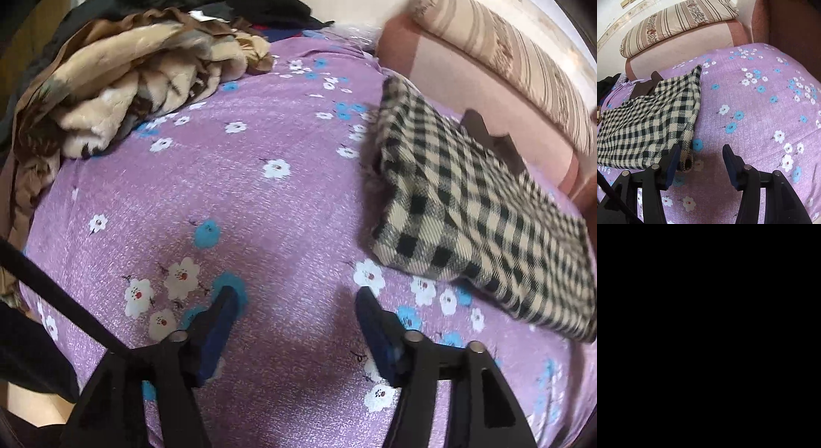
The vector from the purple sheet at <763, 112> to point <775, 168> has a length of 4.3 in.
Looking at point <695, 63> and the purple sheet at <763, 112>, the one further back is point <695, 63>.
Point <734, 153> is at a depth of 6.1 in.
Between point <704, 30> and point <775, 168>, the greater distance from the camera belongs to point <704, 30>.
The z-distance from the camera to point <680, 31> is 16.2 in.
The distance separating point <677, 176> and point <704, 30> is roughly 23.7 in.
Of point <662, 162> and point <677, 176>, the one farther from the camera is point <677, 176>.
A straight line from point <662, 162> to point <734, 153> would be 4.5 in long.
